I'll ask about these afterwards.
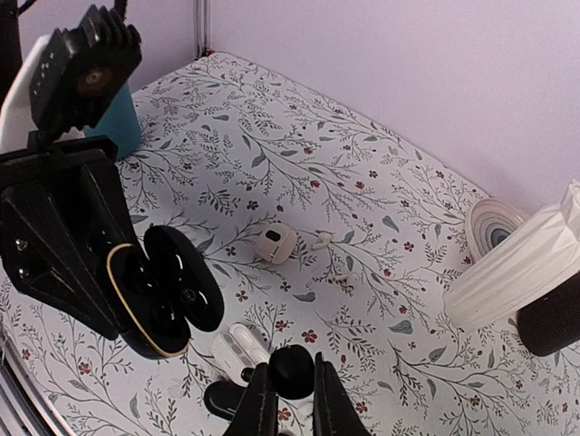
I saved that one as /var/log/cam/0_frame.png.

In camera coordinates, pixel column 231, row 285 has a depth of 36.4 centimeters.
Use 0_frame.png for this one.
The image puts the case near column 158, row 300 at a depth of 12.1 centimeters.
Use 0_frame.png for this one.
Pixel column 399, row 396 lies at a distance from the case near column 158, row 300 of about 31.4 centimeters.
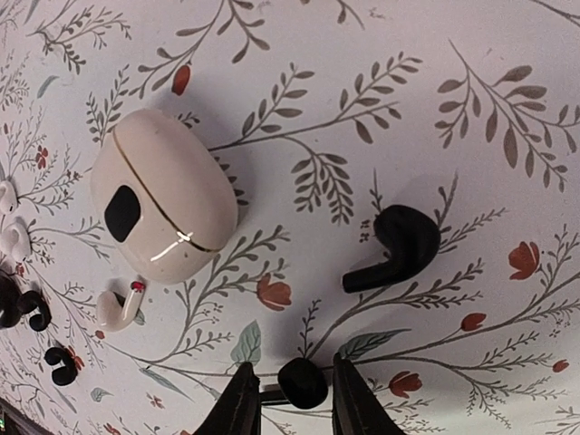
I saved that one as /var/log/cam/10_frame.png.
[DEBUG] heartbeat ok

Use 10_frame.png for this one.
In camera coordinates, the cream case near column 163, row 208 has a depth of 7.8 centimeters.
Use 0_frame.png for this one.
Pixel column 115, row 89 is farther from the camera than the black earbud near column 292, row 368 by 2.3 centimeters.
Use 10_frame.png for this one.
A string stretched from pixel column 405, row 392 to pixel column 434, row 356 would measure 1.8 centimeters.
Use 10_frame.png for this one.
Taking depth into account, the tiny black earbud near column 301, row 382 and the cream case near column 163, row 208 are 7.2 centimeters apart.
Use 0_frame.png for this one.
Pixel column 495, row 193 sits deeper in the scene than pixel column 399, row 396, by 21.4 centimeters.
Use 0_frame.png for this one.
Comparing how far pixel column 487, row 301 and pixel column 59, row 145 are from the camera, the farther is pixel column 487, row 301.
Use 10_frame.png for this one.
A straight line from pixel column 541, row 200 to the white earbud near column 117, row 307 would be 16.2 centimeters long.
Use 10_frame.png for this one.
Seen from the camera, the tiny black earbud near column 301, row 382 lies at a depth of 9.4 centimeters.
